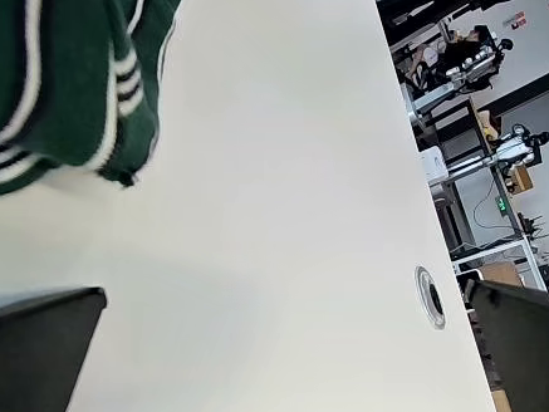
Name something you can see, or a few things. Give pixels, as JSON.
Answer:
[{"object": "T-shirt", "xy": [15, 45]}]

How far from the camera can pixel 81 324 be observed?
0.090 m

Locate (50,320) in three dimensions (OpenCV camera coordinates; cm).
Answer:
(-4.6, 2.4, 8.0)

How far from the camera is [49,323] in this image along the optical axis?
80 millimetres

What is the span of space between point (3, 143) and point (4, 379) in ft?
0.187

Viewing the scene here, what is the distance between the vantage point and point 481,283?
9.2 cm

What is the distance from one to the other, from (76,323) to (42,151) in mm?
45

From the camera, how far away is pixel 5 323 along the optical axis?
7.0 centimetres

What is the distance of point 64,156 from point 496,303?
0.115 metres

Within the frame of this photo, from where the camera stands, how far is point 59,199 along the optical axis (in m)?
0.110

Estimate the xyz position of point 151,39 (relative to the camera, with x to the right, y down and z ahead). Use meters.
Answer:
(-0.047, -0.063, 0.159)

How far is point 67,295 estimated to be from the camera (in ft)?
0.308

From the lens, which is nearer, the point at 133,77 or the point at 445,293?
the point at 133,77

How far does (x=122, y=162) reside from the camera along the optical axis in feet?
0.402

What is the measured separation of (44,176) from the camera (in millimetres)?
109
